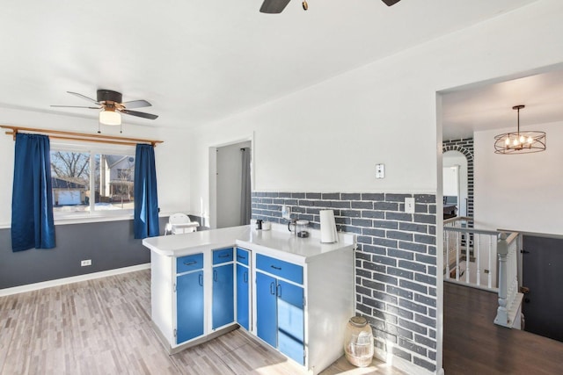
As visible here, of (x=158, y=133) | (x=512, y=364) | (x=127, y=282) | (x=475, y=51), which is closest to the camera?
(x=475, y=51)

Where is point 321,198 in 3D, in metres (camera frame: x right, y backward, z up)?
(0.41, -2.76, -0.12)

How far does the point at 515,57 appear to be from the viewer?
1.66 metres

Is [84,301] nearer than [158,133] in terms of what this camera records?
Yes

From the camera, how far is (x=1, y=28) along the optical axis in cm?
180

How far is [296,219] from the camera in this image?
9.61 ft

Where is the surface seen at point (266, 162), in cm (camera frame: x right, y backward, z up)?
(-20, -346, 33)

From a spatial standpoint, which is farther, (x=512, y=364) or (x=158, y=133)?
(x=158, y=133)

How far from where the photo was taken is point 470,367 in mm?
2176

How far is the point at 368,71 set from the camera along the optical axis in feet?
7.83

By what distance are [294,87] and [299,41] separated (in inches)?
36.0

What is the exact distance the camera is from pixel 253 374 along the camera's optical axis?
6.94 ft

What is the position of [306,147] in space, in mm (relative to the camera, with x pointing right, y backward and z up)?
(274, -2924, 442)

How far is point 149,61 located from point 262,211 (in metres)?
2.06

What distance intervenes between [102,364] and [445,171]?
8.52 m

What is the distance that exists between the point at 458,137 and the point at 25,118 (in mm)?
7410

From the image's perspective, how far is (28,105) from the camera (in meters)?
3.53

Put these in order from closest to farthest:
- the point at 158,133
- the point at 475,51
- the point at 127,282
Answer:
the point at 475,51
the point at 127,282
the point at 158,133

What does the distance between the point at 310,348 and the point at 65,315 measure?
9.53 ft

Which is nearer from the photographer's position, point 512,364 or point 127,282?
point 512,364

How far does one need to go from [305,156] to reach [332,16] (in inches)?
56.9

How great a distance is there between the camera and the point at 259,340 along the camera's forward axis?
8.20 ft

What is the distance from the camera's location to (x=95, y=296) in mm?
3590
